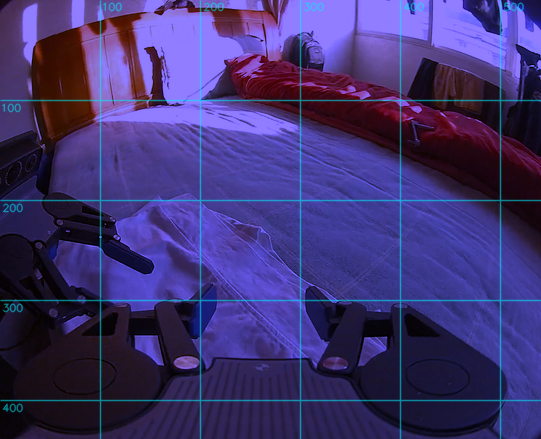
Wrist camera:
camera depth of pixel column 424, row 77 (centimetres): 118
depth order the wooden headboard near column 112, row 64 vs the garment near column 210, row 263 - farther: wooden headboard
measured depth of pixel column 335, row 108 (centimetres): 75
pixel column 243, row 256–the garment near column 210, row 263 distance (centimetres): 4
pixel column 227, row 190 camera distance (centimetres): 42
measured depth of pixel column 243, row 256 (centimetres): 29
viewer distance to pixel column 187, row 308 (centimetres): 11
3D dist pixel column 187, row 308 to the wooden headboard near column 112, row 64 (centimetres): 133
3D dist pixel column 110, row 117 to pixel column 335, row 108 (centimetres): 102
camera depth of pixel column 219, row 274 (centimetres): 27
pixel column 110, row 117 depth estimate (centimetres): 97
